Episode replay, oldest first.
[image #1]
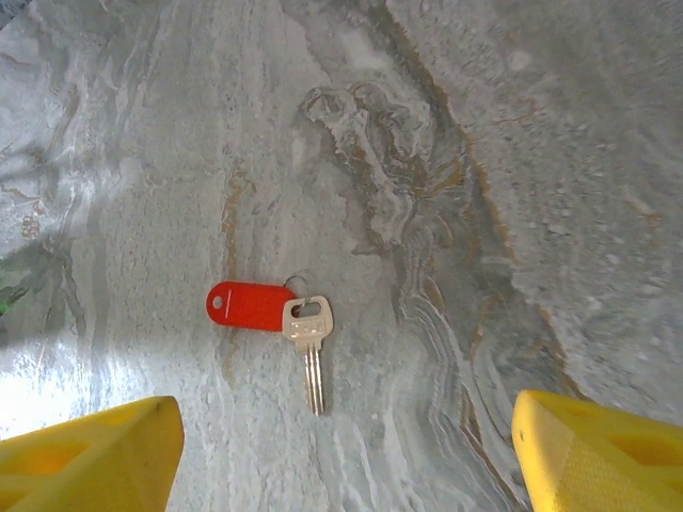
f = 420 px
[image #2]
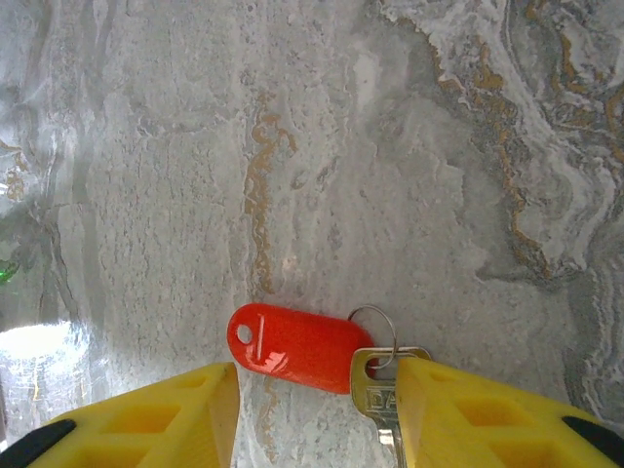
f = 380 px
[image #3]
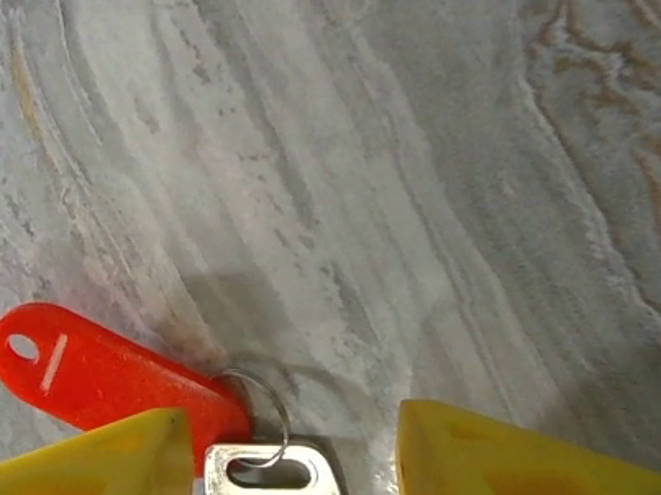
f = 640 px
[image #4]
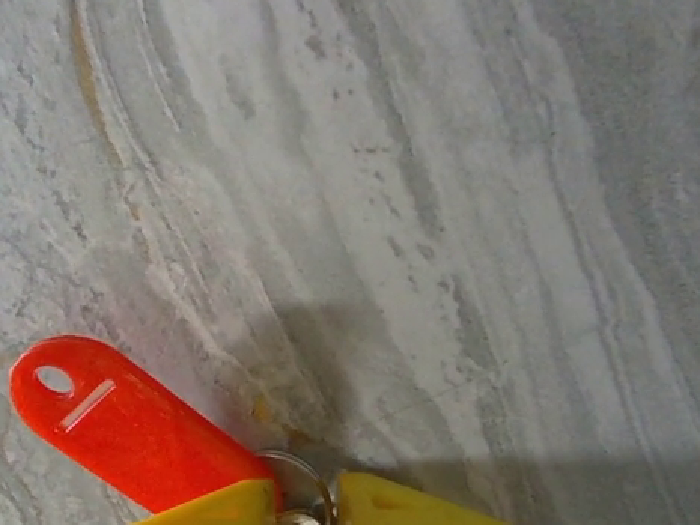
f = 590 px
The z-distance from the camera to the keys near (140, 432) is 8.8 cm.
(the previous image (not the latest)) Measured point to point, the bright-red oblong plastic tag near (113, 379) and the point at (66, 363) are 0.9 cm apart.
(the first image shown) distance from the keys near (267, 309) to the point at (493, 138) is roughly 13.1 cm
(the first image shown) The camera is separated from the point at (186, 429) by 20.7 cm.
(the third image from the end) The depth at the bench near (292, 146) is 12.9 cm.
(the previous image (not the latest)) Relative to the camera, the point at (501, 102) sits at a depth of 8.4 cm.
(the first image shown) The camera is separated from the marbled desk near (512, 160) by 18.0 cm.
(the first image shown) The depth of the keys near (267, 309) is 20.0 cm.
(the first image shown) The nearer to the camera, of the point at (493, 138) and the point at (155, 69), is the point at (493, 138).
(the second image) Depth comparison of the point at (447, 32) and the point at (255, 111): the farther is the point at (255, 111).
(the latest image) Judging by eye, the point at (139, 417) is 8.8 cm from the camera.
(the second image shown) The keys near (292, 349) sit 11.4 cm from the camera.
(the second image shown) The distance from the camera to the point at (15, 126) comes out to 22.6 cm.
